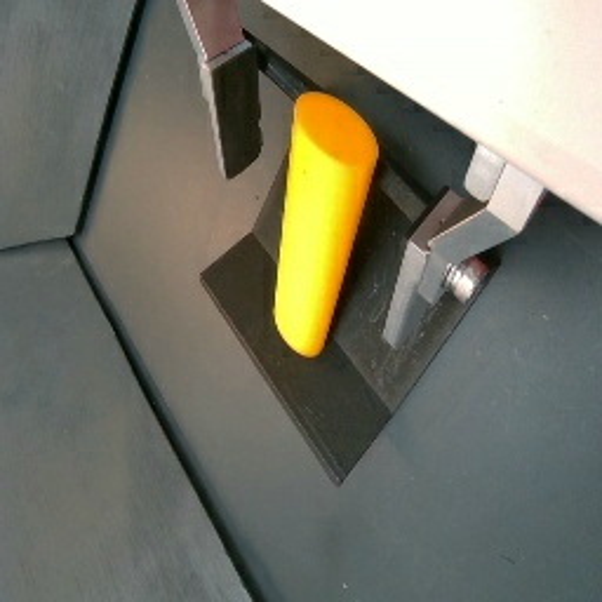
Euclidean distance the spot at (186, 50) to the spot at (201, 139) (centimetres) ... 5
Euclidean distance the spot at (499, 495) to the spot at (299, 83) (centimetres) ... 17
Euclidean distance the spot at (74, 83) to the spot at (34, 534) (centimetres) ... 26
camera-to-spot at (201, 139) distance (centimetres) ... 26
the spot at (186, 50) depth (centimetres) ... 26
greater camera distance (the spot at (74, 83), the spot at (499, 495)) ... spot at (74, 83)
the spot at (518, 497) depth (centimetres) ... 17
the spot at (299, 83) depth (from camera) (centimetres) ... 15
